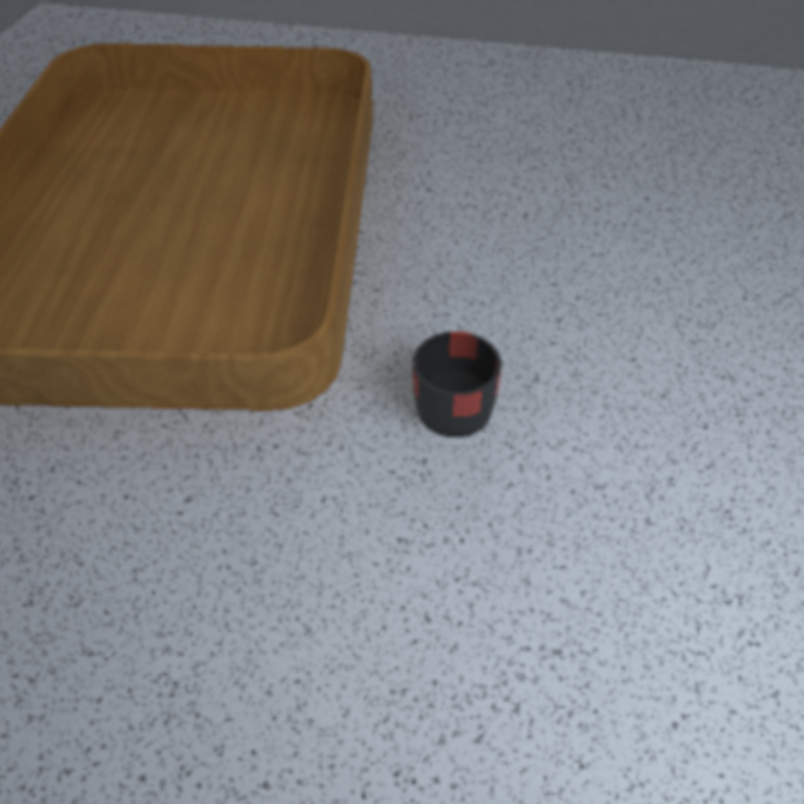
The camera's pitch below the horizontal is 49°.
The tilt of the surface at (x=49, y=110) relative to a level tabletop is 90°.
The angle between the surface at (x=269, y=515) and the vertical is 90°.
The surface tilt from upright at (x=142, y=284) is 90°.
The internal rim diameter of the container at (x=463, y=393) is 4.0 cm.
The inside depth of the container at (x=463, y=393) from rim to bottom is 2.7 cm.
